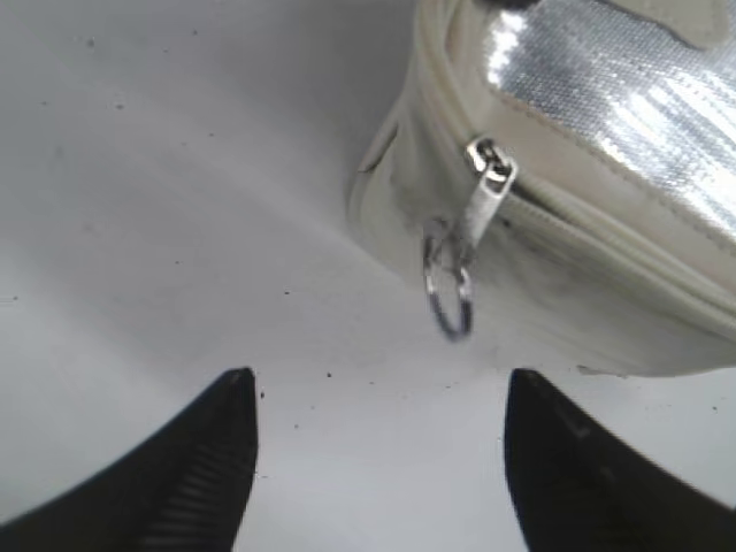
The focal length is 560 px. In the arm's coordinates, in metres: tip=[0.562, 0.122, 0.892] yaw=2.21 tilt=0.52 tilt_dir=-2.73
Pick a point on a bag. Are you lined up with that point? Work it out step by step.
Bag: at (550, 161)
Spot straight below the gripper: (337, 369)
Error right in the image ≈ 0.034 m
Error up in the image ≈ 0.053 m
Image right, in the arm's axes = (cos(yaw), sin(yaw)) = (cos(2.21), sin(2.21)) = (-0.597, 0.803)
Image up, in the arm's axes = (-sin(yaw), cos(yaw)) = (-0.803, -0.597)
Move = error right * image right + error up * image up = 0.034 * (-0.597, 0.803) + 0.053 * (-0.803, -0.597) = (-0.063, -0.004) m
New position = tip + move = (0.562, 0.122) + (-0.063, -0.004) = (0.499, 0.118) m
Length of the move = sqrt((-0.063)^2 + (-0.004)^2) = 0.063 m
Lined up (within 0.02 m)? 0.063 >= 0.02, so no
